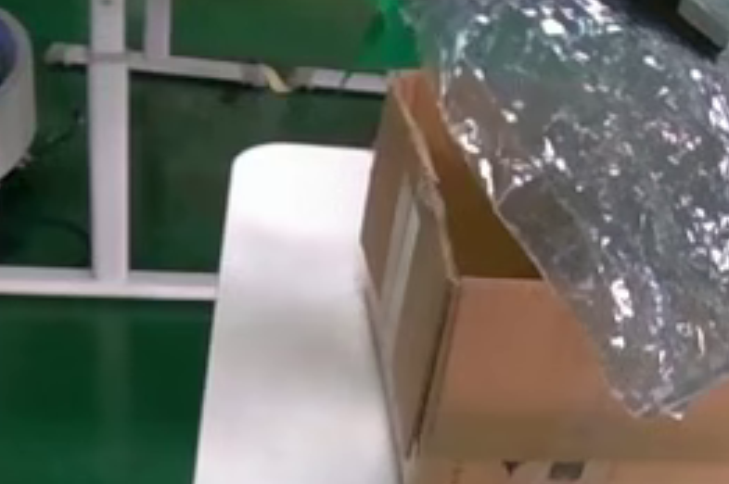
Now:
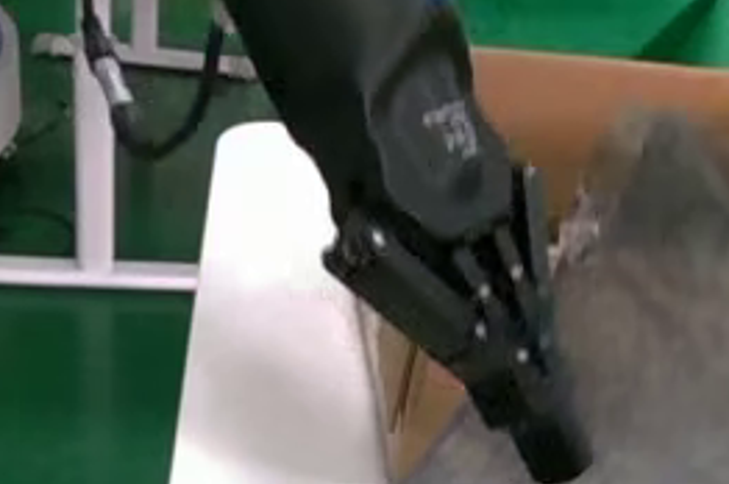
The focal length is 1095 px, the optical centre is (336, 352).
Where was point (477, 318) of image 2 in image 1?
moved
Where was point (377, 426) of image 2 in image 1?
[393, 451]
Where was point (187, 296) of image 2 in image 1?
[205, 306]
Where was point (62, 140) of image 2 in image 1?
[77, 150]
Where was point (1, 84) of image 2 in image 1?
[16, 95]
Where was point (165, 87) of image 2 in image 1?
[178, 94]
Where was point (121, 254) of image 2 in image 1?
[136, 264]
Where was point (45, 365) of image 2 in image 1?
[62, 376]
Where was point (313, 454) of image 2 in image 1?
[330, 480]
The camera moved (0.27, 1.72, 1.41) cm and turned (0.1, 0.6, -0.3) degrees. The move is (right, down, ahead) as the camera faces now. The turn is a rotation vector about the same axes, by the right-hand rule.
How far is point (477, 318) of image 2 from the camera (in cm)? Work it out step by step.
Match in image 1: it moved, so can't triangulate
Depth by eye ≈ 35.2 cm
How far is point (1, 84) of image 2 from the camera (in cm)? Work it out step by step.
Match in image 1: (16, 95)
Lens distortion: small
Without the rotation = (16, 95) rotated by (-0.1, -0.6, 0.3) degrees = (5, 95)
Parallax in y = 95 - 84 = 11 px
Pixels from centre = 95 - 352 = -257 px
Depth = (focal length · move down - pixels from centre · move ahead) / parallax = (1095 · 1.72 - (-257) · 1.41) / 11 = (1883.4 - (-362.37)) / 11 = 2245.77 / 11 = 204.2 cm
